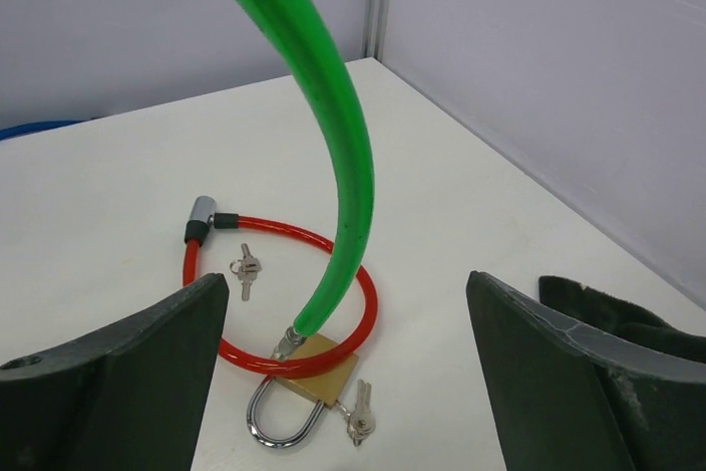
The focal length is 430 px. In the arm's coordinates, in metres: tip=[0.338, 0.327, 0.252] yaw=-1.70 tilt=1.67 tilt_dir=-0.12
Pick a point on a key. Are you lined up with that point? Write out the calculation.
Key: pixel (361, 420)
Going straight down, the gripper lands: below the picture
Offset right in the picture ≈ 0.028 m
Offset up in the picture ≈ 0.045 m
Picture right, in the arm's axes = (cos(yaw), sin(yaw)) = (cos(-1.70), sin(-1.70)) = (-0.129, -0.992)
Picture up, in the arm's axes = (-sin(yaw), cos(yaw)) = (0.992, -0.129)
Move = offset right × picture right + offset up × picture up = 0.028 × (-0.129, -0.992) + 0.045 × (0.992, -0.129) = (0.041, -0.034) m
New position = tip + move = (0.338, 0.327) + (0.041, -0.034) = (0.379, 0.293) m
Distance to move = √(0.041² + (-0.034)²) = 0.053 m
Lined up (within 0.02 m)? 0.053 ≥ 0.02, so no
